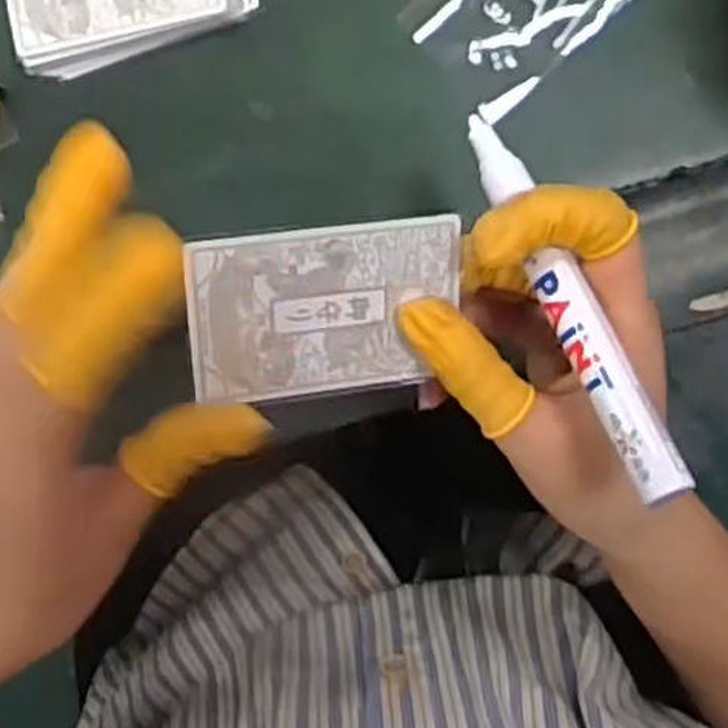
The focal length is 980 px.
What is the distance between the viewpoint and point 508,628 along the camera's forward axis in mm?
414

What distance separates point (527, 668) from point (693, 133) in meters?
0.22

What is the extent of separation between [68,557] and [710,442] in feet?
3.20

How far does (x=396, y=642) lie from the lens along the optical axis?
0.42 m

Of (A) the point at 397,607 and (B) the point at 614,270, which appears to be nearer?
(B) the point at 614,270

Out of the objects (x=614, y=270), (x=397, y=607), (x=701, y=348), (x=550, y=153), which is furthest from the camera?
(x=701, y=348)

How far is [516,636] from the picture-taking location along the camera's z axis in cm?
41.1

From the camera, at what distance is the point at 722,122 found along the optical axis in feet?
1.27

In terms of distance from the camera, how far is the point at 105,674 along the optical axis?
55.3 centimetres

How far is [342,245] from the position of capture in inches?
11.59

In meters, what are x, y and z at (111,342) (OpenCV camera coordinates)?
(-0.063, -0.005, 0.244)

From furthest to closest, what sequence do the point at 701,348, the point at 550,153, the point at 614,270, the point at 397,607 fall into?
the point at 701,348, the point at 397,607, the point at 550,153, the point at 614,270

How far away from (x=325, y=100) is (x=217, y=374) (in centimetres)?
14.0

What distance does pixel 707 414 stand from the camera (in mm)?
1132

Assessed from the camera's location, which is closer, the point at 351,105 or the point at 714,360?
the point at 351,105

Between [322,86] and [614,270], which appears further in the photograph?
[322,86]

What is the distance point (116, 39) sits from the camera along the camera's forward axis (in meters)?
0.38

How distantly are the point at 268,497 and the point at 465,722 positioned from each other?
0.693 ft

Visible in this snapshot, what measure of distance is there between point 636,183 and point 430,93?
9.0 centimetres

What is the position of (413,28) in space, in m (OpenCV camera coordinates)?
(0.019, -0.133, 0.383)

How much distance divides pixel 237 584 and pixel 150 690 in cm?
6.7

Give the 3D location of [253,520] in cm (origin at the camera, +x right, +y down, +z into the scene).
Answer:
(-6.1, 8.6, 54.6)

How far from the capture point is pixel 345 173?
0.39m
